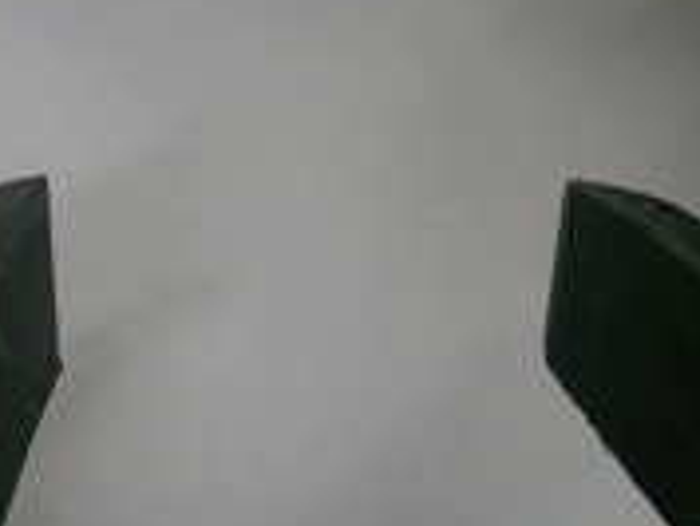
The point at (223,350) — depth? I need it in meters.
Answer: approximately 0.157 m
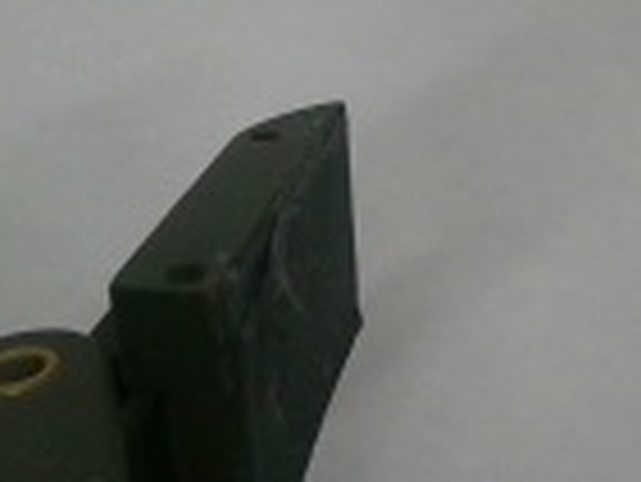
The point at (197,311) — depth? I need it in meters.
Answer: approximately 0.074 m
